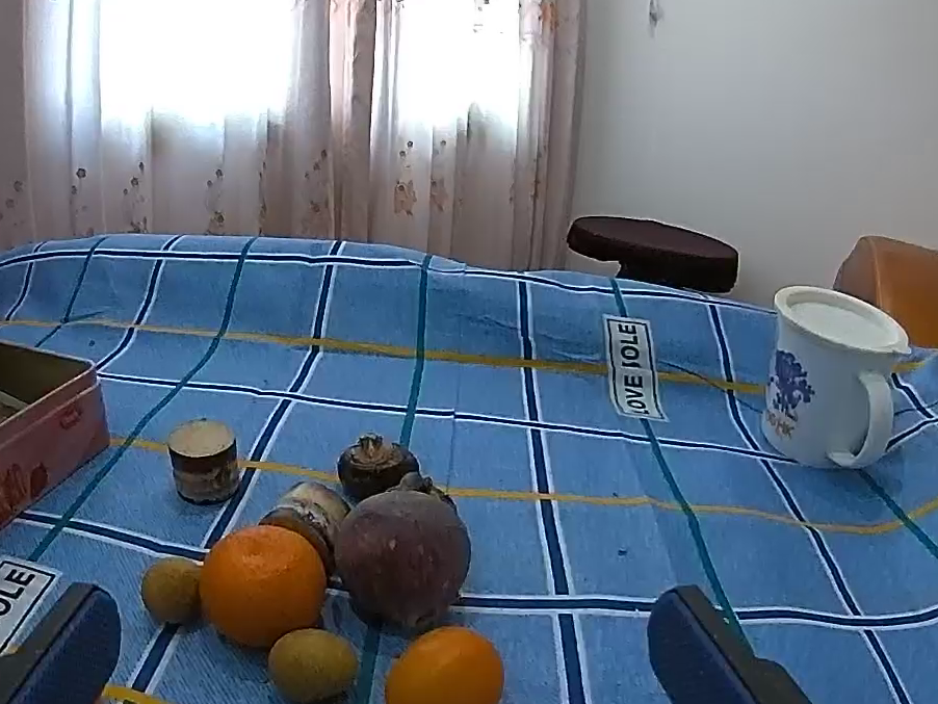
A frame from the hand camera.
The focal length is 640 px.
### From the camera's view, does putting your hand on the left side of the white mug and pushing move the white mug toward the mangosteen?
no

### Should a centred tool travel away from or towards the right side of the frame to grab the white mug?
towards

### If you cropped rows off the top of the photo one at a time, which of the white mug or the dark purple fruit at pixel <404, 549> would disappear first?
the white mug

